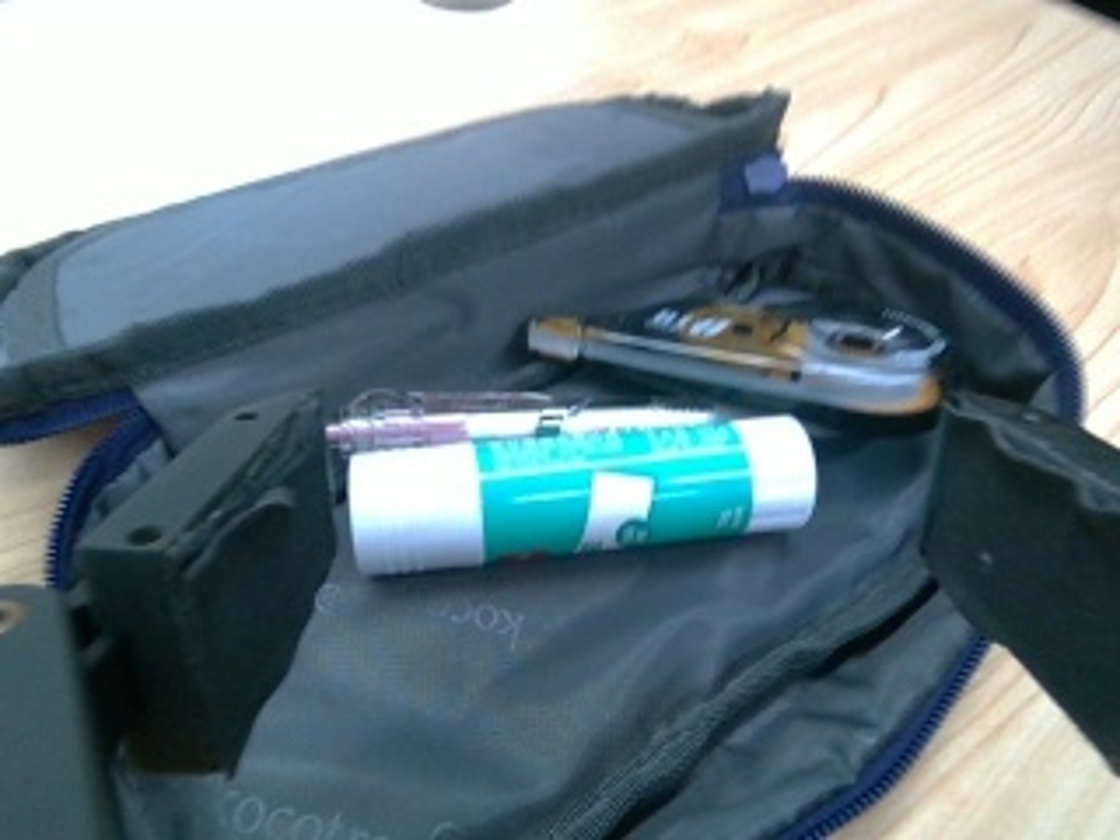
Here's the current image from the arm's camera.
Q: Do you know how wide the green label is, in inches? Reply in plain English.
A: I'd estimate 0.9 inches.
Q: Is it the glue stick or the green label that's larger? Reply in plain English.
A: bigger is the glue stick
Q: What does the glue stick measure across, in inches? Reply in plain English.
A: Maybe 1.0 inches.
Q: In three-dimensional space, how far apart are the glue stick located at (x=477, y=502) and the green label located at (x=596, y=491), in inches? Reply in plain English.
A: About 1.0 inches.
